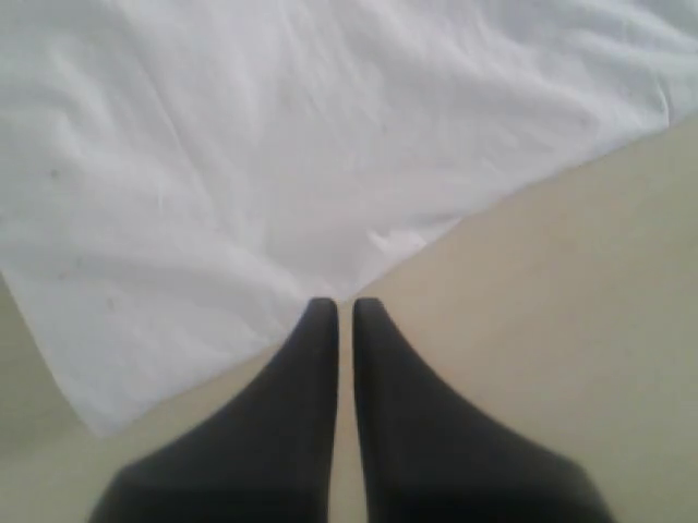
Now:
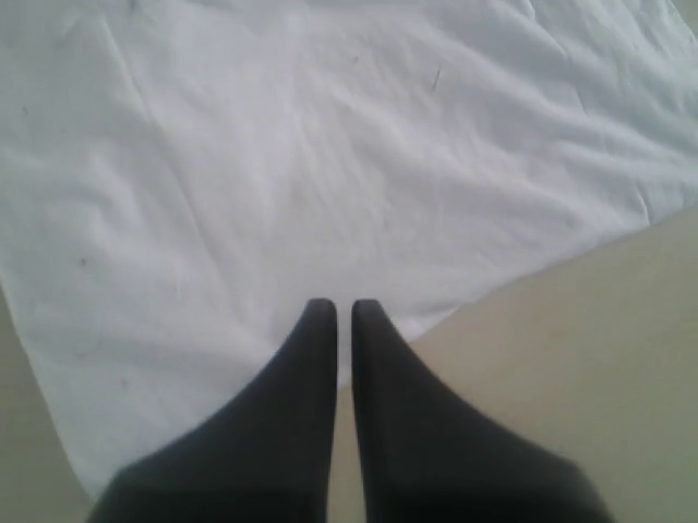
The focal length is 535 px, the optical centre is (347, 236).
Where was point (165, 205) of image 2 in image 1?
[139, 110]
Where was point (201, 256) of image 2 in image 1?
[183, 167]
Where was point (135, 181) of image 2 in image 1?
[104, 83]
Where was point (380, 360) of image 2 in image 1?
on the gripper
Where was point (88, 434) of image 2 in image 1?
[75, 354]
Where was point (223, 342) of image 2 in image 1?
[212, 259]
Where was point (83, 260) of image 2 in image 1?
[53, 172]
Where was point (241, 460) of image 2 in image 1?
on the gripper
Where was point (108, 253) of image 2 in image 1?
[80, 164]
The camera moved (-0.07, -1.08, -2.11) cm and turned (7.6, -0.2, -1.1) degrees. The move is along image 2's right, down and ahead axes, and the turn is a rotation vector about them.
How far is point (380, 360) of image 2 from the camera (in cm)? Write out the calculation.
Match in image 1: it moves with the camera, so can't triangulate
Estimated depth ≈ 9.5 cm
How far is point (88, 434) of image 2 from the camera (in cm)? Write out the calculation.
Match in image 1: (75, 354)
Lens distortion: small
Corrected for the turn = (75, 354) rotated by (-7.6, 0.2, 1.1) degrees = (64, 425)
Shift in x = 64 − 88 = -24 px
Pixels from centre = 64 − 347 = -283 px
Depth = (focal length × move right − pixels from centre × move ahead) / shift = (535 × (-0.07) − (-283) × (-2.11)) / (-24) = (-37.45 − 597.13) / (-24) = -634.58 / (-24) = 26.4 cm
